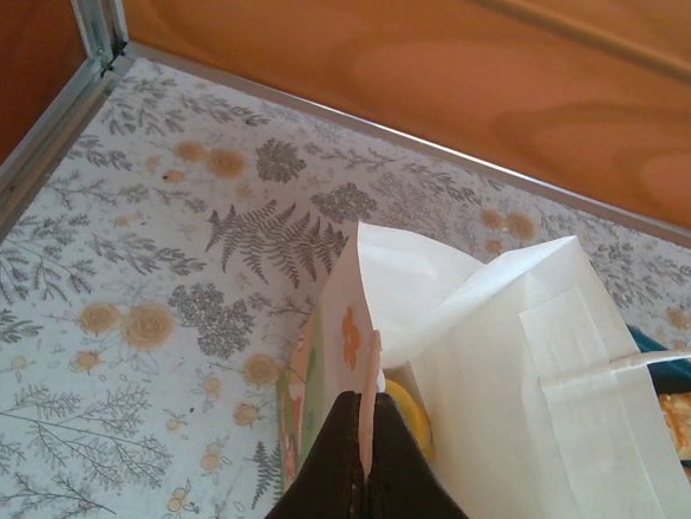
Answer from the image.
Measured from the camera, the closer of the spot at x=565, y=408 and the spot at x=457, y=127 is the spot at x=565, y=408.
Relative to the camera, the spot at x=266, y=464 sits at a depth of 14.8 inches.
The spot at x=56, y=24 appears at a camera distance of 19.7 inches.
The camera is separated from the spot at x=32, y=346 by 14.9 inches.
